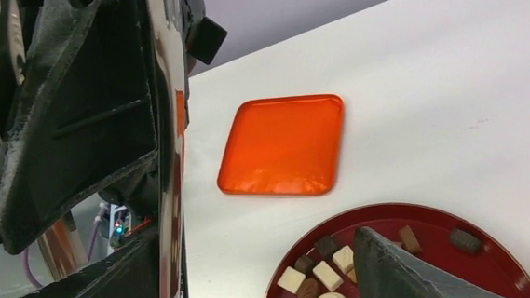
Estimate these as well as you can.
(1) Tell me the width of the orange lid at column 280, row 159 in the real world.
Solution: 188 mm
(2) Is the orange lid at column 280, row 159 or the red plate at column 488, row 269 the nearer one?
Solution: the red plate
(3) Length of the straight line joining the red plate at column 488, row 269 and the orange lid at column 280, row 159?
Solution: 316 mm
